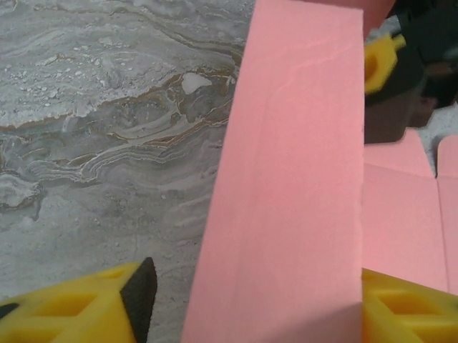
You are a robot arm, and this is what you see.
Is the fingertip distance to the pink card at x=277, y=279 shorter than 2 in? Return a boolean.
true

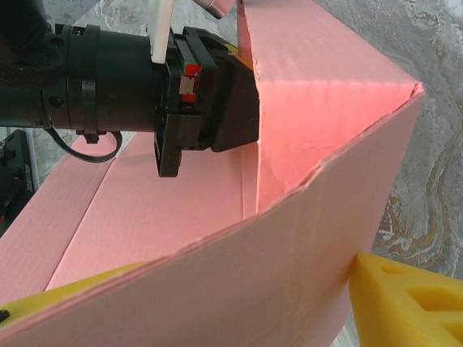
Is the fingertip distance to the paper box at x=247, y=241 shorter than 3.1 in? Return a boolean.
true

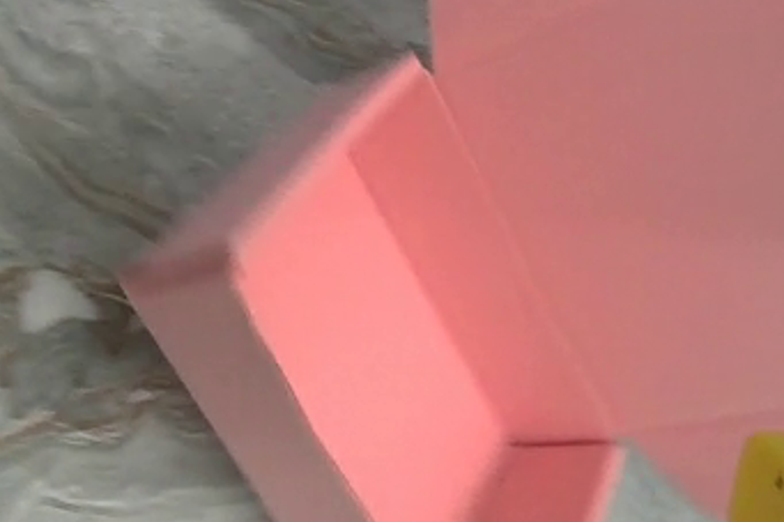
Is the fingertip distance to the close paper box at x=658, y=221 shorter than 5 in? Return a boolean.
false

